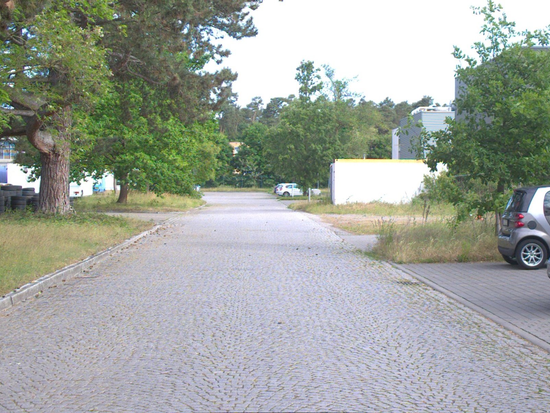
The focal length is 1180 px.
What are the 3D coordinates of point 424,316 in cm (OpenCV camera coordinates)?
(180, 131, 1413)

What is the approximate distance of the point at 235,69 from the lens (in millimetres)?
43106

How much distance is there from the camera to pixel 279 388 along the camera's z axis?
876 centimetres

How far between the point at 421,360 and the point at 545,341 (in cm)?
242

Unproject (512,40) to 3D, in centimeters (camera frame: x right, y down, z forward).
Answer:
(528, -365, 2612)

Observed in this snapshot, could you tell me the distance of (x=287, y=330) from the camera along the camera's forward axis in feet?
39.7

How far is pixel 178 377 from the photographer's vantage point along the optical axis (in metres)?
9.22

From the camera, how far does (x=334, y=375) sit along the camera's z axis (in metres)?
9.50

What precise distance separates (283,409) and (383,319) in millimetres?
5775

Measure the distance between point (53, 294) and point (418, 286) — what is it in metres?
5.79

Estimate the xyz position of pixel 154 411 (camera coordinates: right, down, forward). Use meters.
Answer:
(-0.80, 1.35, 7.83)

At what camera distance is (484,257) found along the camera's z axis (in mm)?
24239

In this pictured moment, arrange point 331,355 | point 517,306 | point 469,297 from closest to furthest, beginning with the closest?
point 331,355 < point 517,306 < point 469,297

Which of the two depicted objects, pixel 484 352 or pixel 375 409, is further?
pixel 484 352

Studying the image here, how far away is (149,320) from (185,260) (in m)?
10.4

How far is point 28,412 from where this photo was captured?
26.1 ft

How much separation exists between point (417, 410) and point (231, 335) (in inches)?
156

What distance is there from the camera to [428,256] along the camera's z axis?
2443cm

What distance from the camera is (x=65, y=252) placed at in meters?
21.8

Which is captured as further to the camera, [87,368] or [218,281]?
[218,281]

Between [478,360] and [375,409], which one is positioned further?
[478,360]

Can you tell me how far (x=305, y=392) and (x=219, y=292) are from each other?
783cm

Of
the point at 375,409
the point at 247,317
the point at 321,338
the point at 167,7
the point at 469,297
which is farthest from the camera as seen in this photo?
the point at 167,7
